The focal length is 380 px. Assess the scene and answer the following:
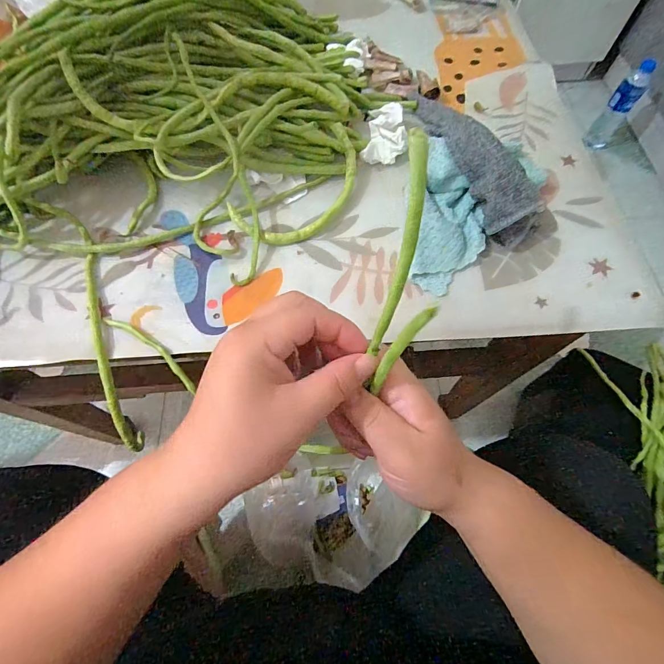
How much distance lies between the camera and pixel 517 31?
0.515 m

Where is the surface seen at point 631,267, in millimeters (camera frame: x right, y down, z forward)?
(811, -175, 1018)

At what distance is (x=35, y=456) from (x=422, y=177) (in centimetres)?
93.7

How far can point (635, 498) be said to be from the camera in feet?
1.819

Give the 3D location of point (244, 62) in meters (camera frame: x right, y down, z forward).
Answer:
(-0.090, -0.277, 0.387)

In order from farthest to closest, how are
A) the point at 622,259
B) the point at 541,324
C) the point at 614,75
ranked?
the point at 614,75
the point at 622,259
the point at 541,324

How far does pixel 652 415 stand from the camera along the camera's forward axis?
57.1 cm

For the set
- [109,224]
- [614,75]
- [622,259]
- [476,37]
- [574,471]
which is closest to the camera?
[109,224]

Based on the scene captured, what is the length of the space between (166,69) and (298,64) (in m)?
0.132

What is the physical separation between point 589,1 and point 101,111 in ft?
5.211

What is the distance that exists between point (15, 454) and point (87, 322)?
682mm

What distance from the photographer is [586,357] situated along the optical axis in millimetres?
616

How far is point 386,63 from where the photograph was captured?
1.504 ft

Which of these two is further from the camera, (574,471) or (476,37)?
(574,471)

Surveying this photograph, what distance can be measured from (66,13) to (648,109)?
1.535 m

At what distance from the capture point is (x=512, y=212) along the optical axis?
1.071 ft

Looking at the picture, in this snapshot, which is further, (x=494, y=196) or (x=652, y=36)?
(x=652, y=36)

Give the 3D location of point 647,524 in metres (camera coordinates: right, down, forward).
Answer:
(0.449, 0.274, 0.535)

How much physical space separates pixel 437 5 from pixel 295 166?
15.18 inches

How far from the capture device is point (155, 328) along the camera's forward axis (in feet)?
1.018

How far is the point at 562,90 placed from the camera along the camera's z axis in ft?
4.565

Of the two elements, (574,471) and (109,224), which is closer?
(109,224)

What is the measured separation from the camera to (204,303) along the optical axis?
1.067ft
